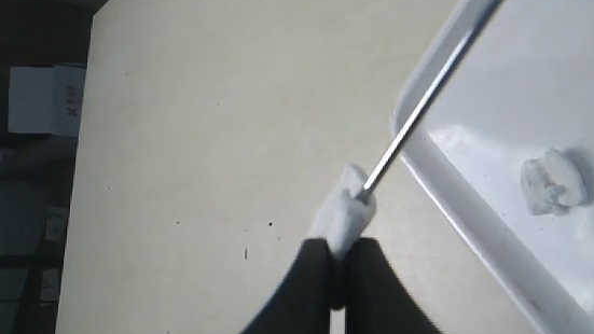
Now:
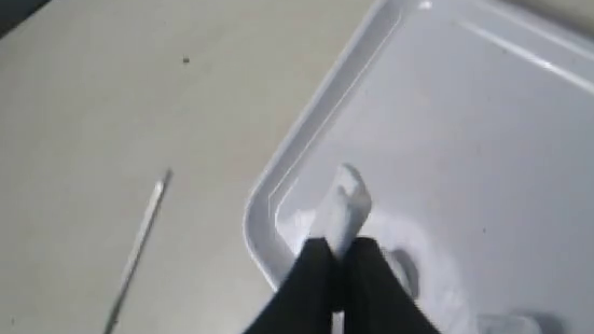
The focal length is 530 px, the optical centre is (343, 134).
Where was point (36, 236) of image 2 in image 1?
[193, 146]
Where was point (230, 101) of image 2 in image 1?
[372, 6]
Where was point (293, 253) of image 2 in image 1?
[446, 159]
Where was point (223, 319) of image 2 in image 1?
[374, 222]
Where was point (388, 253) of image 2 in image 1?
[559, 155]
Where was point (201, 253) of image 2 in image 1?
[348, 160]
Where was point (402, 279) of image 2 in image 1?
[578, 184]
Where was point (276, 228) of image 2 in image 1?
[426, 134]
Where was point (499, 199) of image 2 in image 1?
out of view
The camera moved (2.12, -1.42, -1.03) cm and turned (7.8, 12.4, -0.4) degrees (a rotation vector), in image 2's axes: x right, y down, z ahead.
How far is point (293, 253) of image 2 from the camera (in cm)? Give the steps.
Same point in image 1: (446, 159)
Lens distortion: small
Without the rotation = (446, 159) rotated by (-7.8, -12.4, 0.4) degrees = (330, 232)
Shift in x = 330 - 293 = 37 px
Pixels from centre = 330 - 343 = -13 px
Depth = (focal length * move right - pixels from centre * move ahead) / shift = (530 * 2.12 - (-13) * (-1.03)) / 37 = (1123.6 - 13.39) / 37 = 1110.21 / 37 = 30.0 cm
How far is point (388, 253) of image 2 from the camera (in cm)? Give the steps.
Same point in image 1: (559, 155)
Lens distortion: small
Without the rotation = (559, 155) rotated by (-7.8, -12.4, 0.4) degrees = (436, 226)
Shift in x = 436 - 388 = 48 px
Pixels from centre = 436 - 343 = 93 px
Depth = (focal length * move right - pixels from centre * move ahead) / shift = (530 * 2.12 - 93 * (-1.03)) / 48 = (1123.6 - (-95.79)) / 48 = 1219.39 / 48 = 25.4 cm
